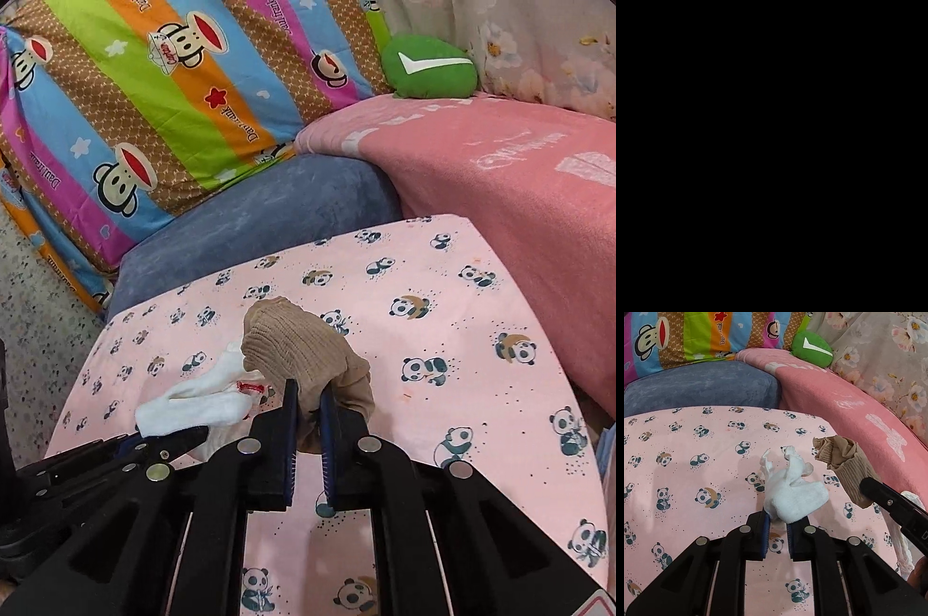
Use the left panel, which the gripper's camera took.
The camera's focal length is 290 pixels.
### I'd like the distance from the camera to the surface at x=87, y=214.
~0.655 m

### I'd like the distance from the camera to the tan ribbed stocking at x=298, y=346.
~0.131 m

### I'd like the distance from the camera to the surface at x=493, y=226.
~0.339 m

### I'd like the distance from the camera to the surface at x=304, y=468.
~0.181 m

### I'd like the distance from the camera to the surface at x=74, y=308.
~0.664 m

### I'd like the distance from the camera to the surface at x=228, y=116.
~0.713 m

